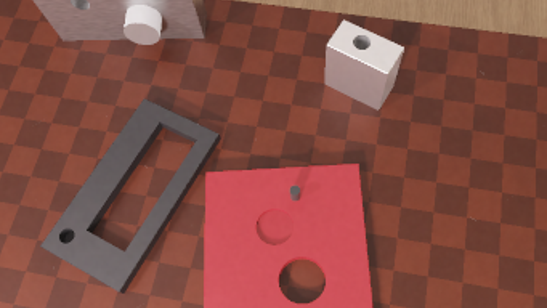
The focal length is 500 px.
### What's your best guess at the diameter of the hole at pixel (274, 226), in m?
0.03 m

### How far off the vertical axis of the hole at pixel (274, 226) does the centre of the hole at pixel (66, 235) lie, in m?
0.19 m

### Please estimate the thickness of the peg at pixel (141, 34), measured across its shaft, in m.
0.03 m

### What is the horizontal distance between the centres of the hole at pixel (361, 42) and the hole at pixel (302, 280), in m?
0.21 m

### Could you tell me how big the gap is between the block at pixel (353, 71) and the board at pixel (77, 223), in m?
0.12 m

